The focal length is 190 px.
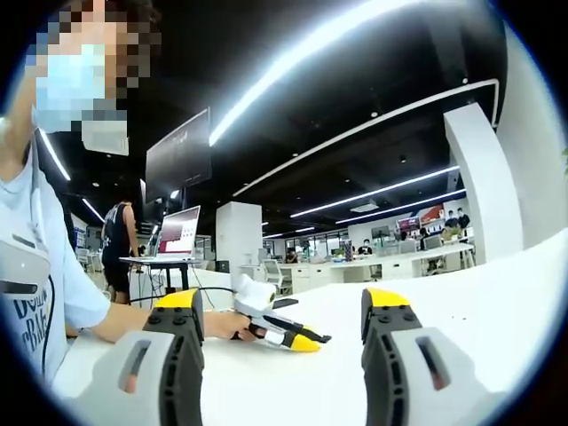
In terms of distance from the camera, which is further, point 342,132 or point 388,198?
point 388,198

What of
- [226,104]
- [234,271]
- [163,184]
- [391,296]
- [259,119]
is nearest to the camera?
[391,296]

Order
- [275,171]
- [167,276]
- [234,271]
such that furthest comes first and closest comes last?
[234,271]
[275,171]
[167,276]

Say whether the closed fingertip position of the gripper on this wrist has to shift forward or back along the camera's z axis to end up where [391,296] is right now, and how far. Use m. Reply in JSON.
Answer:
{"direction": "back", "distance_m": 0.047}

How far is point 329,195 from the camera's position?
17.229ft

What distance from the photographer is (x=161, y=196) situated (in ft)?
2.891

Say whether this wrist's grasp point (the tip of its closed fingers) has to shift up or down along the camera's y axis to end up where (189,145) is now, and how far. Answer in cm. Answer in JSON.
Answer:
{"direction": "up", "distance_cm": 36.7}

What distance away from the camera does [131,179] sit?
3279 millimetres

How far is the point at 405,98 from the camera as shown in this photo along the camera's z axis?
203.4 cm

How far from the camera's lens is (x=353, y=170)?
415.5 centimetres

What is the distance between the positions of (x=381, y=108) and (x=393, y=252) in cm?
321.6

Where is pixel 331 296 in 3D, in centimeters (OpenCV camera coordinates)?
(20.1, 35.8, 69.7)

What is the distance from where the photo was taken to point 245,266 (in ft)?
14.857

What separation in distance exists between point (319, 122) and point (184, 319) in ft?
10.277

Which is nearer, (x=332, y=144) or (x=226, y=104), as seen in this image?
(x=226, y=104)

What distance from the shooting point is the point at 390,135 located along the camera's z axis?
2895 millimetres

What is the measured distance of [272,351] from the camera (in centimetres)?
27.3

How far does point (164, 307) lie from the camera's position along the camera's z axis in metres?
0.071

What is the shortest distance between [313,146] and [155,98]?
2819 mm

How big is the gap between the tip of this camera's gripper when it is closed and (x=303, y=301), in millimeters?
627

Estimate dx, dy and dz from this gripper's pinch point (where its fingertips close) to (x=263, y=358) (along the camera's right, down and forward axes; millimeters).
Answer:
(-45, 197, 114)

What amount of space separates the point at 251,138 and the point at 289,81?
131.5 centimetres

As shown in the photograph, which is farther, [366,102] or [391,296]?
[366,102]

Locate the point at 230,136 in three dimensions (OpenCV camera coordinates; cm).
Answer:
(-90.2, -127.7, 293.4)

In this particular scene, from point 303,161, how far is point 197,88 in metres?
2.613

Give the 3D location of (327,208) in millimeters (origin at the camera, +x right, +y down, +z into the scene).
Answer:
(1264, -72, 5252)

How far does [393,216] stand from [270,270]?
3.992 meters
